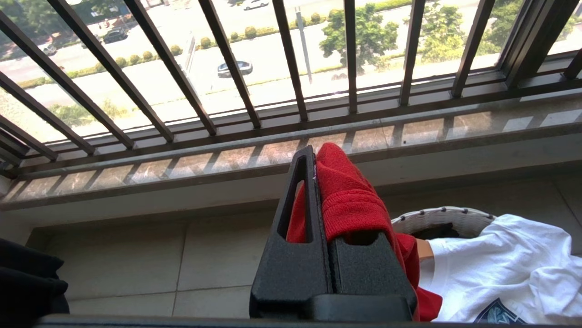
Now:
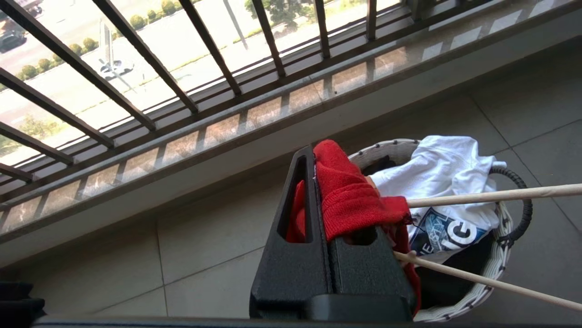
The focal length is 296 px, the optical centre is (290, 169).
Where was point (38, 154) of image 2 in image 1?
[106, 131]
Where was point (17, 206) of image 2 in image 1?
[73, 174]
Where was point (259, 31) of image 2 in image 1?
[342, 64]
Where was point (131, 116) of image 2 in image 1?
[197, 117]
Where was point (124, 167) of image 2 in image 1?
[176, 164]
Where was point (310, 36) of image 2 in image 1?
[391, 80]
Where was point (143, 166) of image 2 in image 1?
[193, 167]
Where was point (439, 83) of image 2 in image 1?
[520, 159]
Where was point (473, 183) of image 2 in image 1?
[560, 286]
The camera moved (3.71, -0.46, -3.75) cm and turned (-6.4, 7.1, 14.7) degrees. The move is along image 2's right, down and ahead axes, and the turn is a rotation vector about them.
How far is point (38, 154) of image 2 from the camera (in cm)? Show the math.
In image 1: (106, 131)
Lens distortion: small
With the camera's turn undone = (106, 131) rotated by (6.4, -7.1, -14.7) degrees = (39, 151)
Parallax in y = 151 - 154 = -3 px, too small to triangulate
Depth ≈ 81.8 cm
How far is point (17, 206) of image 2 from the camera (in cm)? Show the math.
In image 1: (73, 174)
Lens distortion: small
With the camera's turn undone = (73, 174) rotated by (6.4, -7.1, -14.7) degrees = (18, 206)
Parallax in x = 18 - 17 = 1 px, too small to triangulate
Depth ≈ 85.9 cm
